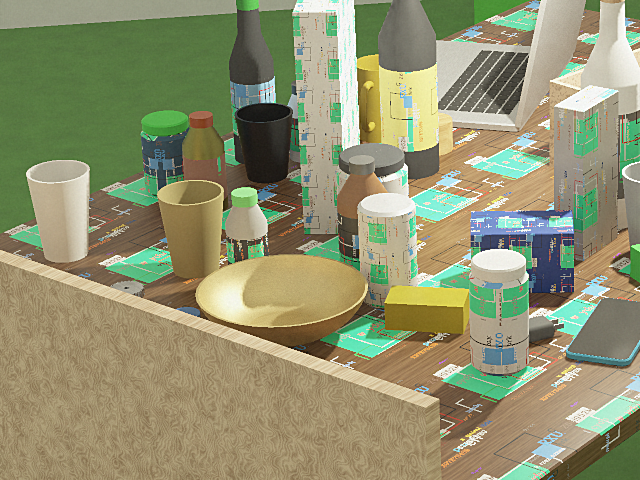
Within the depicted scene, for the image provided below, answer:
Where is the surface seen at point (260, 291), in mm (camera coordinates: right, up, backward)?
(-69, -60, -2490)

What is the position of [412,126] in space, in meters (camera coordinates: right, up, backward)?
(0.121, 0.148, -2.804)

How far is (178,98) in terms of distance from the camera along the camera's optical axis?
17.626 feet

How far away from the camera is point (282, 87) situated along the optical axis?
5412 millimetres

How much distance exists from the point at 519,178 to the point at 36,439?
0.818 metres

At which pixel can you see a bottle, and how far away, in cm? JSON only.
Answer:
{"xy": [204, 152], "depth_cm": 272.3}

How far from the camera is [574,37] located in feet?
10.550

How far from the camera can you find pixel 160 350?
2.121 m

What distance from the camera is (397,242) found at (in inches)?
95.79

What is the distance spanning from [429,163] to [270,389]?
2.818 ft

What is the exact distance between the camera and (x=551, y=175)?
2825 millimetres

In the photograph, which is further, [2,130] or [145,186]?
[2,130]

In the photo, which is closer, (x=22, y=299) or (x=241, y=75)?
(x=22, y=299)

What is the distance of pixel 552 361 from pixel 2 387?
0.597 metres

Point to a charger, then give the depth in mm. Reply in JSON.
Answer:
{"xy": [543, 328], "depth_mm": 2371}

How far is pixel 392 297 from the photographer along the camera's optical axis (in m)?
2.422

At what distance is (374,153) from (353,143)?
0.533 feet

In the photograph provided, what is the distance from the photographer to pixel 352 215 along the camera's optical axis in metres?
2.488

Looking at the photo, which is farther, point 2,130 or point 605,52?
point 2,130
